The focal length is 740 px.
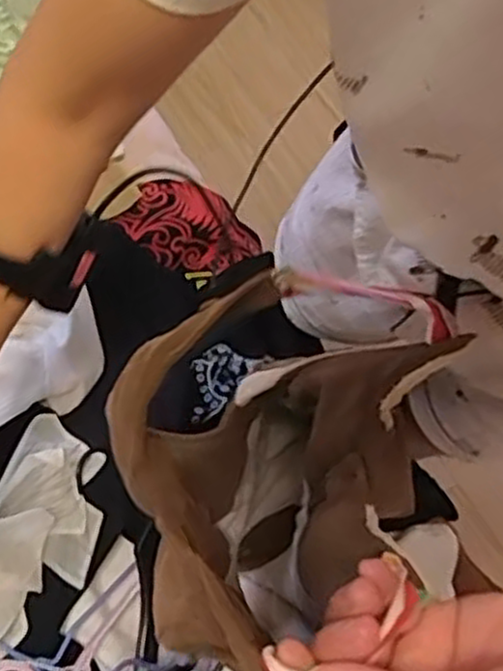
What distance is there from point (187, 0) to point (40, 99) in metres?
0.099

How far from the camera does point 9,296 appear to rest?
41.2 cm

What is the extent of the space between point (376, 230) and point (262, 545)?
1.032 feet

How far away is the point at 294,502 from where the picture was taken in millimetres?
739

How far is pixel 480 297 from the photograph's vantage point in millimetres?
488

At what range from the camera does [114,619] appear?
74.2cm

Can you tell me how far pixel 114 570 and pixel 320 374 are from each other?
15.48 inches

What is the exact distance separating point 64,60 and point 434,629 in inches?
11.90

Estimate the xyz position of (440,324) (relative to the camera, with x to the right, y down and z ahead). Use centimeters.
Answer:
(10.5, -0.7, 45.8)

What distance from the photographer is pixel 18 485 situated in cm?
67.2

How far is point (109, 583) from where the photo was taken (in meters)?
0.766

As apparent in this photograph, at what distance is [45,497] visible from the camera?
26.99 inches

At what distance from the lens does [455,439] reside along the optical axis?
78.1 centimetres

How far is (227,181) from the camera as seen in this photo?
126.9 centimetres

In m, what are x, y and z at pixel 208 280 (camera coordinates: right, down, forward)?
(-0.058, -0.069, 0.930)

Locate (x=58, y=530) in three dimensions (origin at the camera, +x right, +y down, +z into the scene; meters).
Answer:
(-0.184, 0.185, 0.689)

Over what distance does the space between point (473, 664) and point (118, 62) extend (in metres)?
0.301
